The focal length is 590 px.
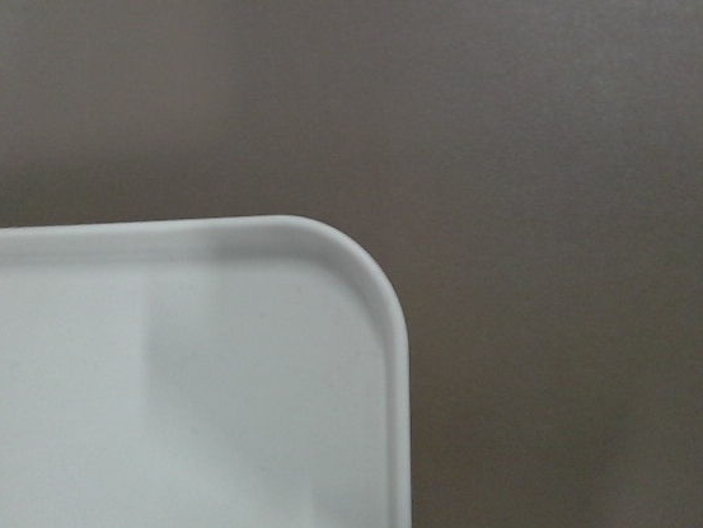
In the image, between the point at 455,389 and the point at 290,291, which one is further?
the point at 455,389

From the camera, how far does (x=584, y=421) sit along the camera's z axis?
21.9 centimetres

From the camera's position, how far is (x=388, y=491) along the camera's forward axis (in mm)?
164

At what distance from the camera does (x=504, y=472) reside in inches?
8.84

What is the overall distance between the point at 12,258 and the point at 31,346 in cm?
2.9

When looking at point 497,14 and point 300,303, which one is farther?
point 497,14

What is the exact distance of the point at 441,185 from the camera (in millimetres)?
230

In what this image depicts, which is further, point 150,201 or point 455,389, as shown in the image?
point 150,201

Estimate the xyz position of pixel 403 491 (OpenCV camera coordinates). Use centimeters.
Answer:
(1.5, 6.3, 16.5)

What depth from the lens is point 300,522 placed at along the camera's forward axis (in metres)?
0.164

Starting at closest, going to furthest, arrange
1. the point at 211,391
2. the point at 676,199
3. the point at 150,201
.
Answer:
the point at 211,391 → the point at 676,199 → the point at 150,201

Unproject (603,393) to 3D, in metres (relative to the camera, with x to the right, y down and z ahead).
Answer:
(0.093, 0.048, 0.218)

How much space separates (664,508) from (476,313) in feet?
0.313

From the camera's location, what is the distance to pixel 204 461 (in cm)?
16.7

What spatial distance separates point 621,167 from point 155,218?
7.45 inches

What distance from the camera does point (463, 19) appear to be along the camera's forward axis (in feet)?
0.754

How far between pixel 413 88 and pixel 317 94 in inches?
1.57

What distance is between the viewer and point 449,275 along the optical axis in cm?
22.9

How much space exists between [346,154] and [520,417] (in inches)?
4.84

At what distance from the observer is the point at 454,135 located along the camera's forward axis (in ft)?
0.754

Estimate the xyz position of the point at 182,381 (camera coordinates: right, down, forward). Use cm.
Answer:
(-4.9, 3.4, 17.2)

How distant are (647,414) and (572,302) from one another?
48 millimetres

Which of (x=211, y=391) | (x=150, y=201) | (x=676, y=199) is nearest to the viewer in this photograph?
(x=211, y=391)
